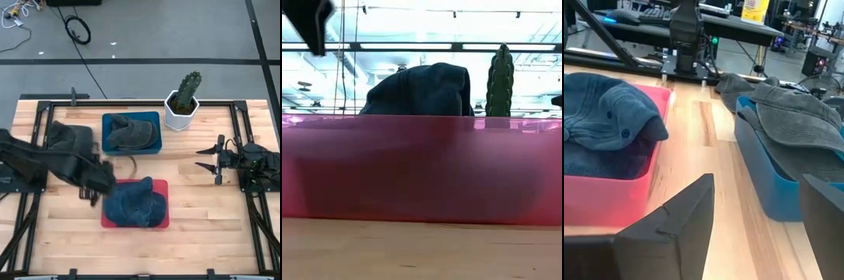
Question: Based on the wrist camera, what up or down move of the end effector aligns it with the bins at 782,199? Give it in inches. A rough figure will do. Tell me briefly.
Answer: 4 inches down.

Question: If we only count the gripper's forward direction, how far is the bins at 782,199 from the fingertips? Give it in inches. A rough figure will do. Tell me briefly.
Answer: 6 inches or so.

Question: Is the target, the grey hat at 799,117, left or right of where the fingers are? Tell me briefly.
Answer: Going by the photo, right.

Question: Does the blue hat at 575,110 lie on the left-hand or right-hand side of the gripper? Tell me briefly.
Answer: Left, no doubt.

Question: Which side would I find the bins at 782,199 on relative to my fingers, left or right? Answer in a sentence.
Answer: I'm going with right.

